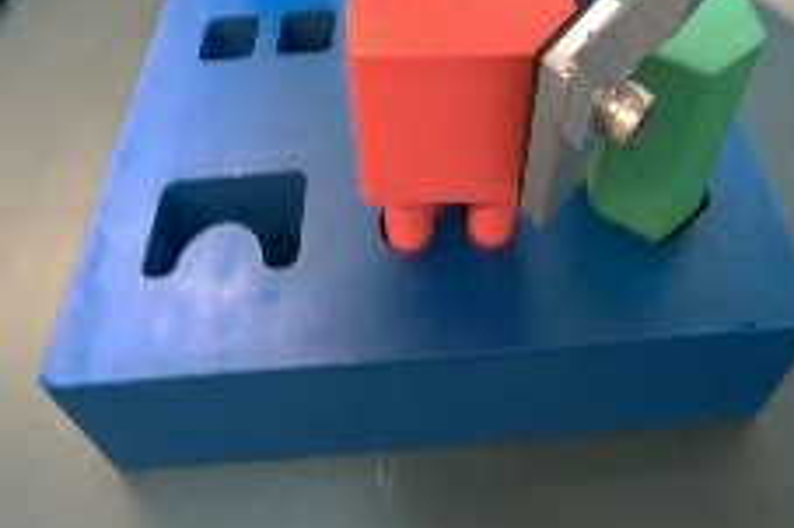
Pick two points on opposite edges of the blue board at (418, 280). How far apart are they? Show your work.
Actual size ≈ 23.6 cm
Edges: (117, 153), (745, 419)
Size in the image = sqrt((745 - 117)^2 + (419 - 153)^2) = 682 px
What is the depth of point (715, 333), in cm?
15.7
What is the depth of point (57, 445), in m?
0.196
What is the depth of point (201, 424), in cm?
17.2
